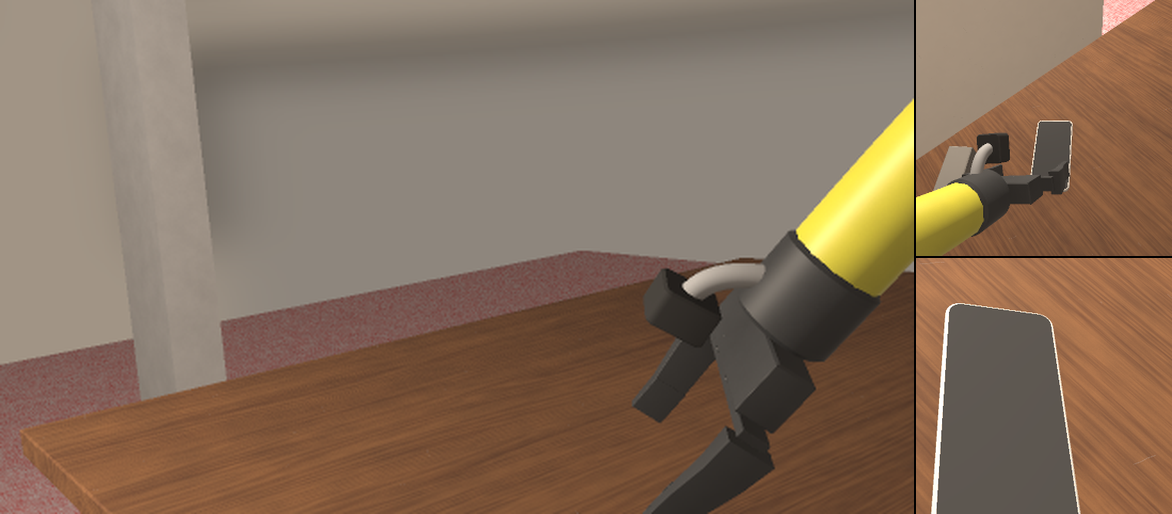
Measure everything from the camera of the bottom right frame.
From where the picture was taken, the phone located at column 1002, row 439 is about 175 mm away.
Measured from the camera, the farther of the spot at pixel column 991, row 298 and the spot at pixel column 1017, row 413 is the spot at pixel column 991, row 298.
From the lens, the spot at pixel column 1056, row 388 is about 202 mm away.
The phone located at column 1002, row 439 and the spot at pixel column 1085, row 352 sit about 95 mm from each other.
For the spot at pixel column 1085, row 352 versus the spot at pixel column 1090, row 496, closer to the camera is the spot at pixel column 1090, row 496.
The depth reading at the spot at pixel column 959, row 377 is 184 mm.
